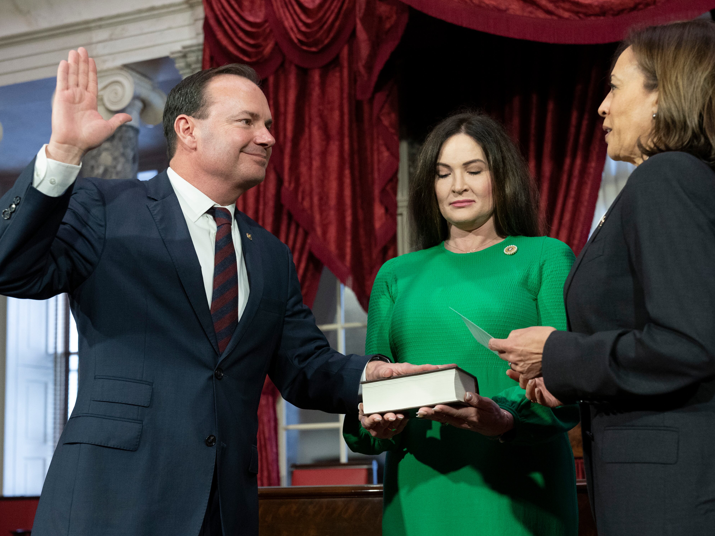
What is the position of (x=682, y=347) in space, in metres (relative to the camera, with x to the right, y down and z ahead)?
(0.50, 0.12, 1.32)

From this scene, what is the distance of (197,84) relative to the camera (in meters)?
2.29

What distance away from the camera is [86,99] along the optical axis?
1.75m

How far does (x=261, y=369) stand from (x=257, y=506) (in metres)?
0.32

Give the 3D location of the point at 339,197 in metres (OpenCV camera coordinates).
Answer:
(-0.11, -0.45, 5.55)

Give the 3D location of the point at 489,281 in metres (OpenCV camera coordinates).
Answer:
(0.33, 0.03, 2.16)

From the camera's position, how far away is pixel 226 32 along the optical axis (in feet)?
18.6

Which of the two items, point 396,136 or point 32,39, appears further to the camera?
point 32,39

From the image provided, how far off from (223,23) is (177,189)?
12.6ft

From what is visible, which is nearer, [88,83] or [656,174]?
[656,174]

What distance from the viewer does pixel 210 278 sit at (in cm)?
195

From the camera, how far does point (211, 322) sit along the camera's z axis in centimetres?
186

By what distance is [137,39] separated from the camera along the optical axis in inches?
237

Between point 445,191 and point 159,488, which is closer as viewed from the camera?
point 159,488

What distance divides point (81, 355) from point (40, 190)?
40 cm

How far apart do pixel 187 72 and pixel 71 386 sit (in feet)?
15.1

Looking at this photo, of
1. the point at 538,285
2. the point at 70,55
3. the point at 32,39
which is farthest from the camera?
the point at 32,39

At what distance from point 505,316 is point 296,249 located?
12.0ft

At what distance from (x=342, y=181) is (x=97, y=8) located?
2.24 metres

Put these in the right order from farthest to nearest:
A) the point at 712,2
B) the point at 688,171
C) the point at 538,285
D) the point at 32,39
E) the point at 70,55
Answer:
the point at 32,39 > the point at 712,2 > the point at 538,285 > the point at 70,55 > the point at 688,171

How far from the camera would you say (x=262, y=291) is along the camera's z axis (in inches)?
79.8

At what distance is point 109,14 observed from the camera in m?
6.08

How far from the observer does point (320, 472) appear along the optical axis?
537 centimetres
